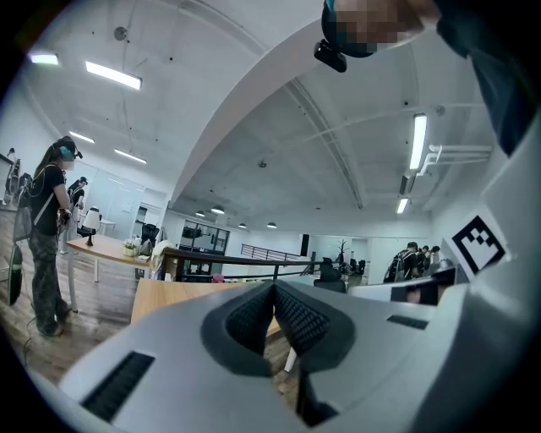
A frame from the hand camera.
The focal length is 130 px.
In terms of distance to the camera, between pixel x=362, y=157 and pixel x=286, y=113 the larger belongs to pixel x=362, y=157.
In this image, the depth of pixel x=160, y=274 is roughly 2.9 ft.
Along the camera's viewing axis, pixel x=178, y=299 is 2.1 ft out.
